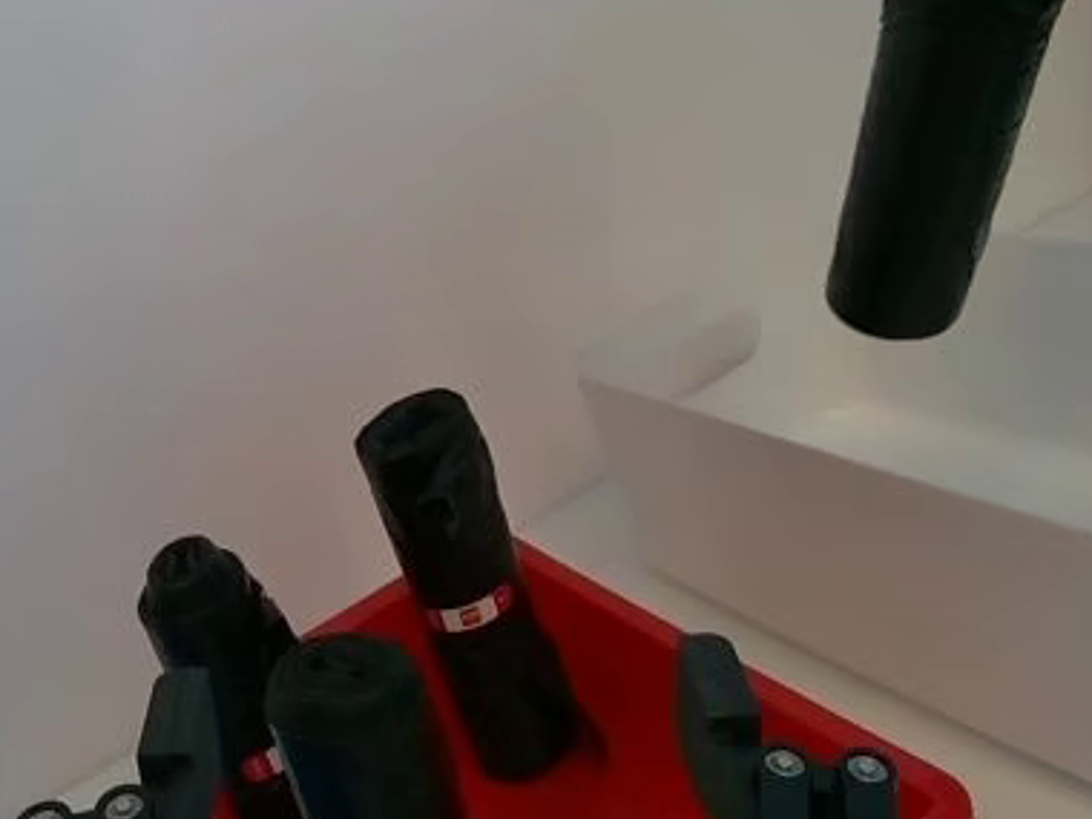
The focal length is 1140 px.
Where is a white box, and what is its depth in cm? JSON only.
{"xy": [932, 512], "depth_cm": 37.1}
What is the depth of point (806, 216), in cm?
70.0
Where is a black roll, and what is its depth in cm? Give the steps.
Location: (423, 449)
Edge pixels: (422, 605), (518, 568)
Span in pixels = √((518 − 422)² + (605 − 568)²) = 103 px
Physical span ≈ 3.8 cm
Depth = focal length × physical span / span in pixels = 1140 × 3.8 / 103 = 42.1 cm
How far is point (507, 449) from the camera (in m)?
0.618
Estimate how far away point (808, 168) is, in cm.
69.5
